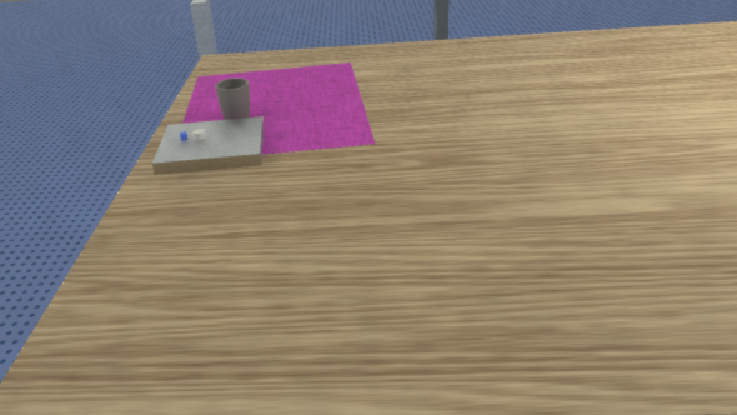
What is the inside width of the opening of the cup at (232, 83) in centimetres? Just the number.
4.5
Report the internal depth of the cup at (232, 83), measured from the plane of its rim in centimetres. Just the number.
5.3
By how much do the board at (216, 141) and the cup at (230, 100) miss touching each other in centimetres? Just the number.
2.4
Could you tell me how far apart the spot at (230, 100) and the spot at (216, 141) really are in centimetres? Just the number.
10.1
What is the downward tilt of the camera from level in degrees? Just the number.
32
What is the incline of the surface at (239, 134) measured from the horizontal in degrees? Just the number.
0
